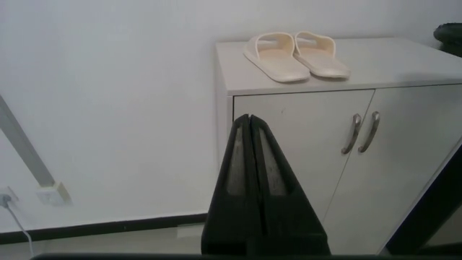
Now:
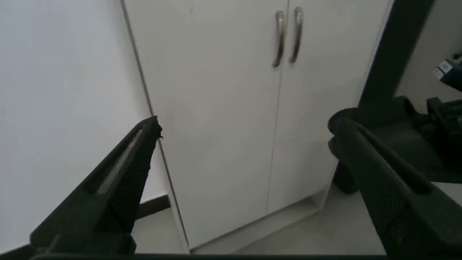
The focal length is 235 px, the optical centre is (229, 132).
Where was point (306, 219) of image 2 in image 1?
out of view
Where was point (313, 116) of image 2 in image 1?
[371, 190]
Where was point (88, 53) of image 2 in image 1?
[192, 97]
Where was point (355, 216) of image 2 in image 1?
out of view
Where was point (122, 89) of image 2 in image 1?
[209, 124]
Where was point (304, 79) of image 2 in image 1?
[369, 163]
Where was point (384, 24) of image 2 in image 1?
out of view
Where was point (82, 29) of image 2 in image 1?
[192, 80]
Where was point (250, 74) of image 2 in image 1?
[319, 156]
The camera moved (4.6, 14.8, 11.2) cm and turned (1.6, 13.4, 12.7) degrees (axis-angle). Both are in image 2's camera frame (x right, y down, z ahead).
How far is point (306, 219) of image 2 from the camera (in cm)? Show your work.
Match in image 1: out of view, so can't triangulate
Depth by eye ~ 91.8 cm
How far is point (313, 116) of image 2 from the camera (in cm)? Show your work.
Match in image 1: (371, 190)
Lens distortion: small
With the camera's turn undone = (371, 190) rotated by (-1.6, -13.4, -12.7) degrees = (314, 167)
Disparity in y = 167 - 116 = 51 px
Pixels from centre = 167 - 132 = 35 px
Depth = (focal length * move down - pixels from centre * move ahead) / disparity = (235 * 14.8 - 35 * 11.2) / 51 = (3478 - 392) / 51 = 3086 / 51 = 60.5 cm
